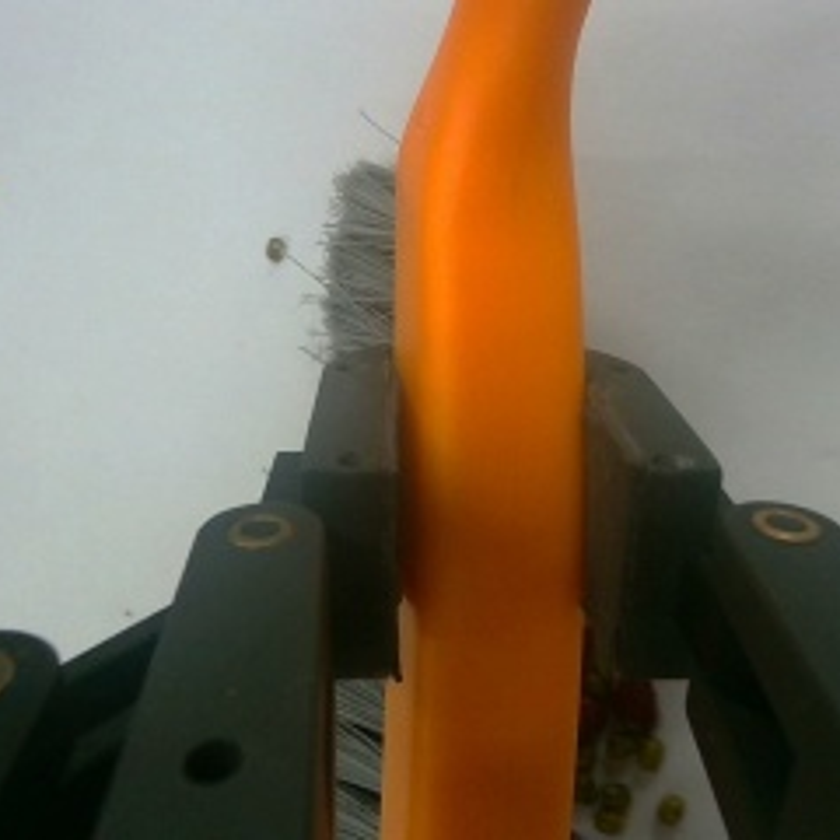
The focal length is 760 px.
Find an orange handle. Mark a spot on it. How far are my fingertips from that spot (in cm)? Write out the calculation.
Where the fingertips would meet: pixel (482, 464), depth: about 11.2 cm
Orange handle: pixel (481, 701), depth: about 8.7 cm
Forward = object depth - fingertip depth = 8.7 - 11.2 = -2.5 cm
Right of the fingertips: about -0.2 cm
Down from the fingertips: about 2.6 cm
Straight-line distance = sqrt(forward^2 + right^2 + down^2) = sqrt((-2.5)^2 + (-0.2)^2 + 2.6^2) = 3.6 cm
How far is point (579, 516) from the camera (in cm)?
8.8
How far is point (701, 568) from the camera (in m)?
0.075
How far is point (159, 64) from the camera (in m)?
0.210
